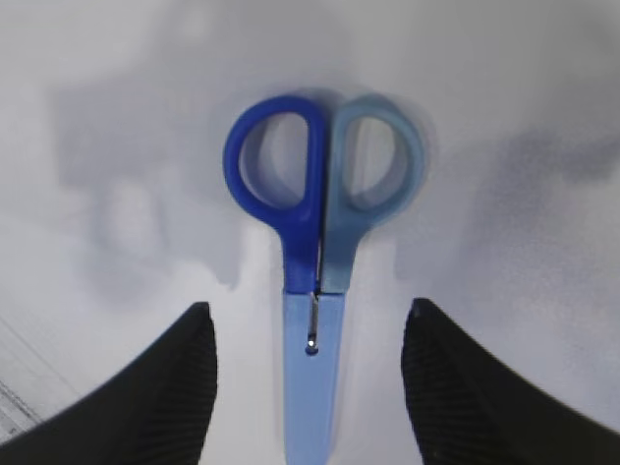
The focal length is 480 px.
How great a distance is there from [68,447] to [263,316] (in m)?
0.086

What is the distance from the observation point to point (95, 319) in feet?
0.493

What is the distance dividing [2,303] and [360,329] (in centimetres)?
10.9

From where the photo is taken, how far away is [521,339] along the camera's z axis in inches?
5.96

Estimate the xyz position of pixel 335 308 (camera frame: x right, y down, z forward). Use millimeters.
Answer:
(7, 22, 142)

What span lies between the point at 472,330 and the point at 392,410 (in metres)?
0.038

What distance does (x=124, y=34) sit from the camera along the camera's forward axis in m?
0.121

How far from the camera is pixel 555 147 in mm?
130

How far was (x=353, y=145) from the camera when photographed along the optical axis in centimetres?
13.0

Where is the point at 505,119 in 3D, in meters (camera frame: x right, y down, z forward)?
(0.052, -0.030, 0.127)

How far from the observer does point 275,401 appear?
6.33 inches

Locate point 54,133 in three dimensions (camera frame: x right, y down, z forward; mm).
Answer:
(-69, -27, 130)

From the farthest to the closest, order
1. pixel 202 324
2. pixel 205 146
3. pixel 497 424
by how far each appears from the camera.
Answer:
pixel 205 146 → pixel 202 324 → pixel 497 424

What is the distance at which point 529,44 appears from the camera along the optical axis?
12.1cm

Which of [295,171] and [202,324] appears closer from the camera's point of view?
[202,324]

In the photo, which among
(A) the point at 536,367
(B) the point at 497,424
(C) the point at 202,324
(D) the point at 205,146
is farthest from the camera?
(A) the point at 536,367

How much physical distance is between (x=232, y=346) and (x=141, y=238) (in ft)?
0.143

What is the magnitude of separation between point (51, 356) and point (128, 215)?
5.5 centimetres

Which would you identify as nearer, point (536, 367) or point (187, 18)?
point (187, 18)

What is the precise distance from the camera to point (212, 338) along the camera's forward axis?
11.4 cm

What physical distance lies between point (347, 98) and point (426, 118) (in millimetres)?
22

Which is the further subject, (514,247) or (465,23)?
(514,247)

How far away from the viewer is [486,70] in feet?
0.404
